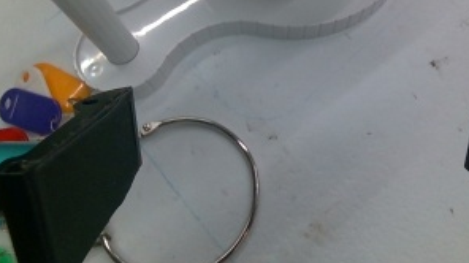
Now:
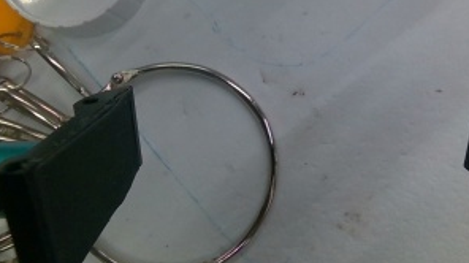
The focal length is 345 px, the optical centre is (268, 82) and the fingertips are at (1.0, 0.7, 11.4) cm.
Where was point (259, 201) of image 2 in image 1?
[245, 217]
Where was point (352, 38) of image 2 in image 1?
[308, 100]
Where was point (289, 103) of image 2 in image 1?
[266, 144]
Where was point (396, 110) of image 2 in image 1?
[341, 147]
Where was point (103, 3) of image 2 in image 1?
[143, 77]
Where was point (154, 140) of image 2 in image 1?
[169, 173]
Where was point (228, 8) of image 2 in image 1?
[225, 82]
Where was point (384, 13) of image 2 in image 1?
[328, 84]
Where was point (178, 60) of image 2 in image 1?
[189, 115]
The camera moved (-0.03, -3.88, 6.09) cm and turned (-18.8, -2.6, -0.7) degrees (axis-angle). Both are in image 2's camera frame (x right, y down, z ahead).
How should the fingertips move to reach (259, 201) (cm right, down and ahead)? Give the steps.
Same point in image 1: (245, 217)
Lens distortion: small
With the camera's turn undone = (245, 217) rotated by (18.8, 2.6, 0.7) degrees = (261, 97)
Shift in y = 97 - 201 = -104 px
Pixels from centre = 97 - 82 = 15 px
Depth = (focal length * move down - pixels from centre * move ahead) / shift = (345 * (-3.88) - 15 * 6.09) / (-104) = (-1338.6 - 91.35) / (-104) = -1429.95 / (-104) = 13.7 cm
Right of the camera = (x - centre x) * depth / focal length = (259 - 268) * 13.7 / 345 = -0.4 cm
Down from the camera = (y - centre y) * depth / focal length = (201 - 82) * 13.7 / 345 = 4.7 cm
From the fingertips = (right, down, depth) - fingertips = (-0.4, 4.7, 13.7) - (1.0, 0.7, 11.4) = (-1.4, 4.0, 2.3) cm
If I closed now, would that point be between the fingertips? no
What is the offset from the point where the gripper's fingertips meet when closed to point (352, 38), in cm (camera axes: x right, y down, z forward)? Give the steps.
Same point in image 1: (308, 100)
Lens distortion: small
With the camera's turn undone = (308, 100) rotated by (18.8, 2.6, 0.7) degrees = (326, -15)
Shift in y = -15 - 38 = -53 px
Pixels from centre = -15 - 82 = -97 px
Depth = (focal length * move down - pixels from centre * move ahead) / shift = (345 * (-3.88) - (-97) * 6.09) / (-53) = (-1338.6 - (-590.73)) / (-53) = -747.87 / (-53) = 14.1 cm
Right of the camera = (x - centre x) * depth / focal length = (352 - 268) * 14.1 / 345 = 3.4 cm
Down from the camera = (y - centre y) * depth / focal length = (38 - 82) * 14.1 / 345 = -1.8 cm
From the fingertips = (right, down, depth) - fingertips = (3.4, -1.8, 14.1) - (1.0, 0.7, 11.4) = (2.4, -2.5, 2.7) cm
If I closed now, would that point be between the fingertips? no
